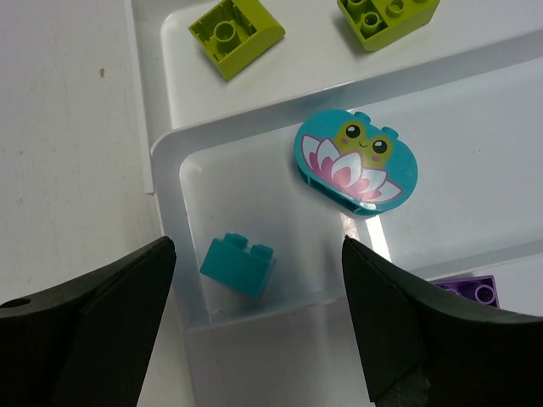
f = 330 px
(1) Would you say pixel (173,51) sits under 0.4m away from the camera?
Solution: Yes
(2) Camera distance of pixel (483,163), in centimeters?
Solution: About 18cm
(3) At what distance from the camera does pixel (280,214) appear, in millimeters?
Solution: About 198mm
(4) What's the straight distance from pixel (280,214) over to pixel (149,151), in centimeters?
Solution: About 8cm
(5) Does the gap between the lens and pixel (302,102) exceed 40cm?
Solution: No
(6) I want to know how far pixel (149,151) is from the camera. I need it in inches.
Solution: About 7in
